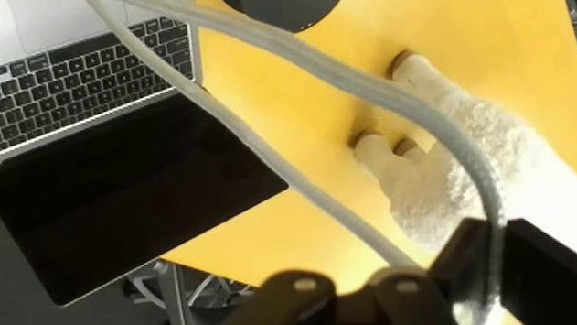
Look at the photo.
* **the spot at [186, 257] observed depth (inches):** 45
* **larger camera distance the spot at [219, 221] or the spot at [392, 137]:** spot at [392, 137]
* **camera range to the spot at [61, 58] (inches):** 31
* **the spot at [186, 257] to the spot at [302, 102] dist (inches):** 13
